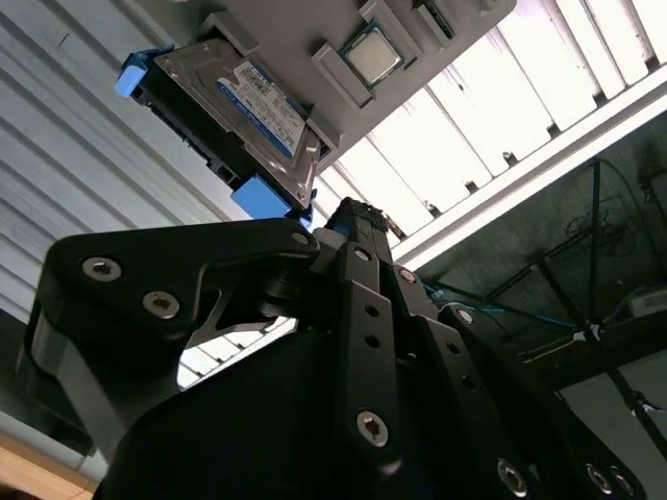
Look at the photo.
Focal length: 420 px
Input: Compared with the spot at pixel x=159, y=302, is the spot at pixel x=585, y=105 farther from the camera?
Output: yes
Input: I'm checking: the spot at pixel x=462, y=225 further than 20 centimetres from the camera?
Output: yes
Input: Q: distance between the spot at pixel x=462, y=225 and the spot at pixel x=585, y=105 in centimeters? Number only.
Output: 13.9
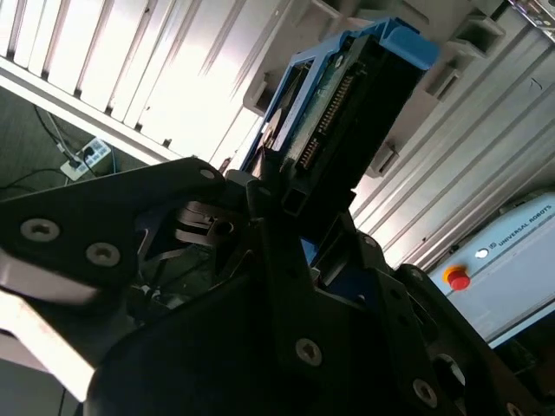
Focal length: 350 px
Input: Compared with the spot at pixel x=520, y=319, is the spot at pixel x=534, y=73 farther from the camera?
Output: no
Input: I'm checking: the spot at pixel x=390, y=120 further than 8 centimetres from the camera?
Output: yes
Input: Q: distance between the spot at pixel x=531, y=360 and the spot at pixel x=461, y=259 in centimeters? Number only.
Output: 185.4
